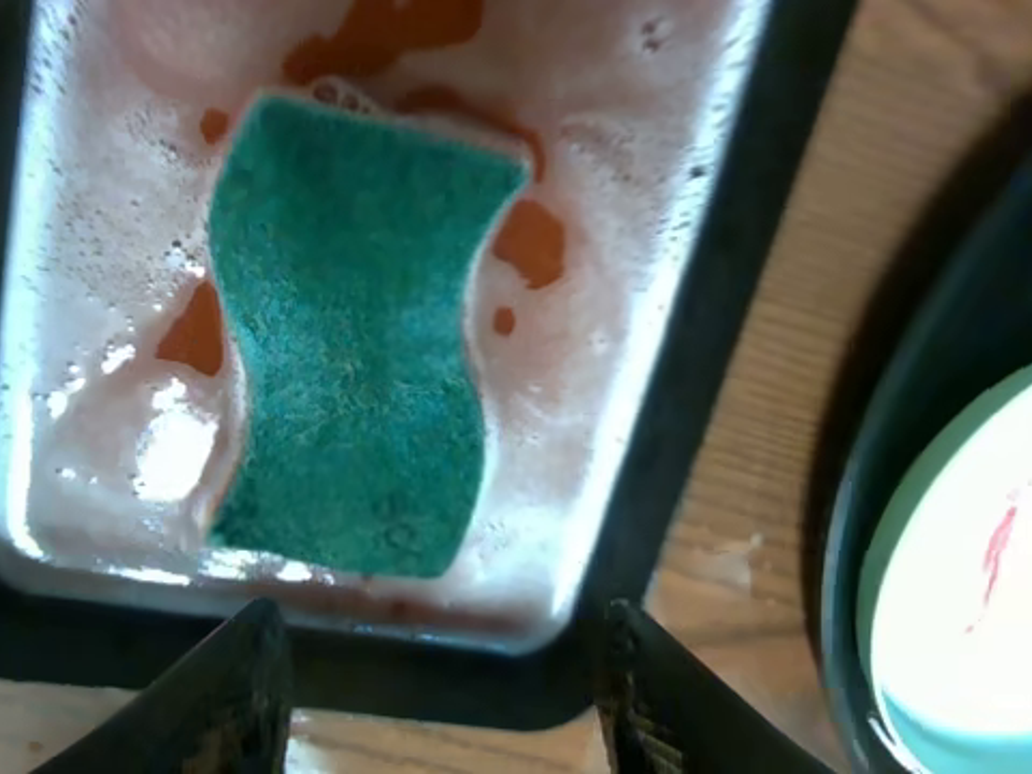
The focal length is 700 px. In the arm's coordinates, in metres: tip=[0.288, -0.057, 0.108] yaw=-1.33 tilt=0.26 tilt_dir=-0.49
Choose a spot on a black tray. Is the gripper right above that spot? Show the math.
Black tray: at (11, 635)
Where the gripper would land: (378, 426)
Error right in the image ≈ -0.096 m
Error up in the image ≈ -0.053 m
Image right, in the arm's axes = (cos(yaw), sin(yaw)) = (cos(-1.33), sin(-1.33)) = (0.238, -0.971)
Image up, in the arm's axes = (-sin(yaw), cos(yaw)) = (0.971, 0.238)
Move = error right × image right + error up × image up = -0.096 × (0.238, -0.971) + (-0.053) × (0.971, 0.238) = (-0.074, 0.081) m
New position = tip + move = (0.288, -0.057) + (-0.074, 0.081) = (0.214, 0.024) m
Length of the move = √((-0.074)² + 0.081²) = 0.110 m
Lined up (within 0.02 m)? 0.110 ≥ 0.02, so no
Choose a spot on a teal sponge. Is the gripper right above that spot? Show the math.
Teal sponge: at (360, 203)
Where the gripper would land: (378, 426)
Error right in the image ≈ -0.004 m
Error up in the image ≈ 0.056 m
Image right, in the arm's axes = (cos(yaw), sin(yaw)) = (cos(-1.33), sin(-1.33)) = (0.238, -0.971)
Image up, in the arm's axes = (-sin(yaw), cos(yaw)) = (0.971, 0.238)
Move = error right × image right + error up × image up = -0.004 × (0.238, -0.971) + 0.056 × (0.971, 0.238) = (0.053, 0.017) m
New position = tip + move = (0.288, -0.057) + (0.053, 0.017) = (0.341, -0.040) m
Length of the move = √(0.053² + 0.017²) = 0.056 m
Lined up (within 0.02 m)? 0.056 ≥ 0.02, so no
